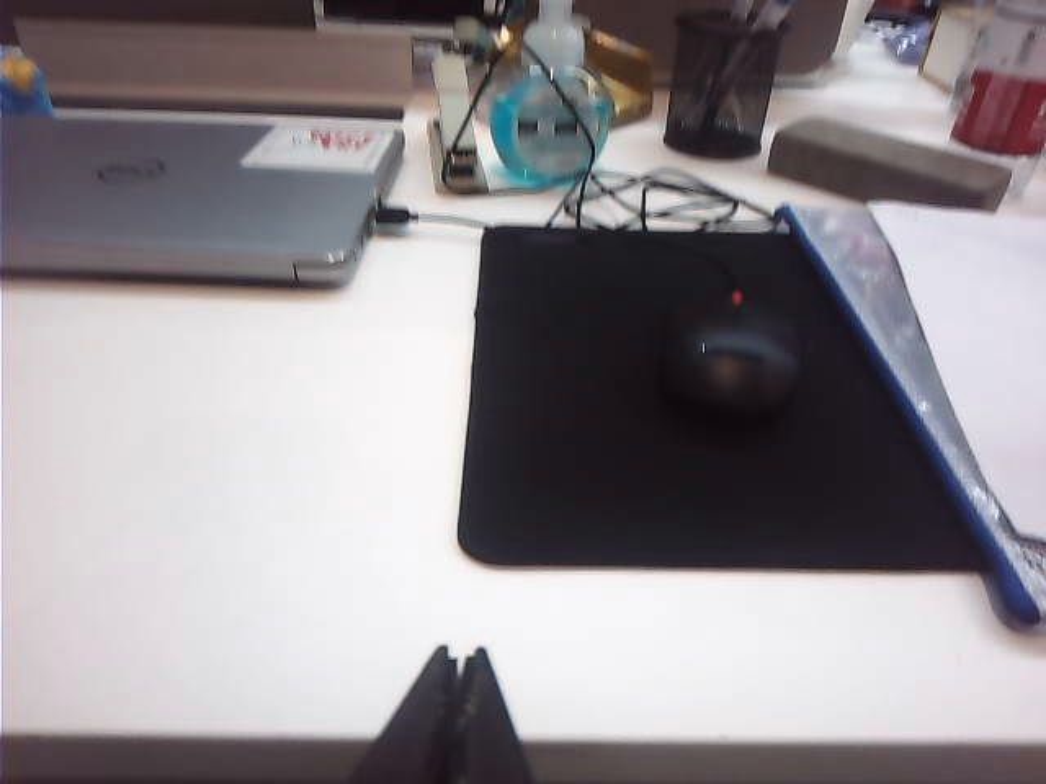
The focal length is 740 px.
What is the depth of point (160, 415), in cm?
32.0
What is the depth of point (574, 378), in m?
0.351
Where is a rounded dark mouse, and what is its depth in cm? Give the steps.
Location: (731, 355)
Opposite edges: (662, 360), (798, 360)
Apparent span = 798 - 662 = 136 px
Actual span ≈ 5.8 cm
Distance from the camera = focal length × actual span / apparent span = 740 × 5.8 / 136 = 31.6 cm
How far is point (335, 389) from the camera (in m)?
0.341
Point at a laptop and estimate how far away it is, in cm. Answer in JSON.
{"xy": [263, 203], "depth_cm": 45.4}
